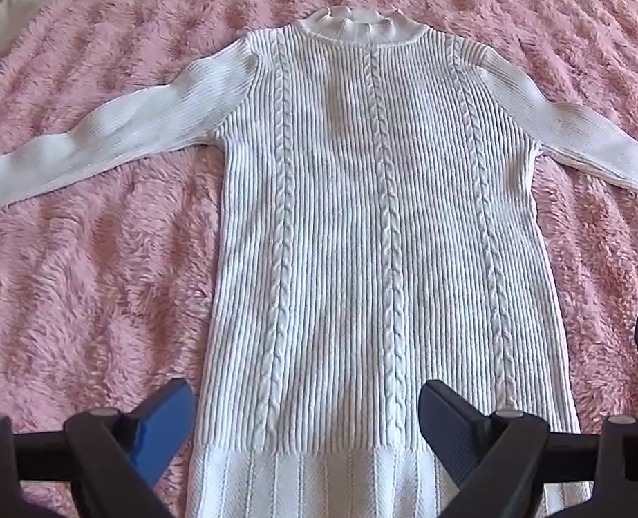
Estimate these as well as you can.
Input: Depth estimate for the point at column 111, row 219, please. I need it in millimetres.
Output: approx. 444 mm
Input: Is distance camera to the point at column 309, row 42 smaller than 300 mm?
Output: no
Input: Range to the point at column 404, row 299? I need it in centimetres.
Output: approx. 41.4 cm
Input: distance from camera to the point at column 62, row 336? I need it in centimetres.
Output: approx. 37.7 cm
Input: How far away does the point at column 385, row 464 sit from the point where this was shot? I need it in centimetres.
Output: approx. 33.8 cm
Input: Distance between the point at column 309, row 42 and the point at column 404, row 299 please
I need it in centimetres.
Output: approx. 37.2 cm
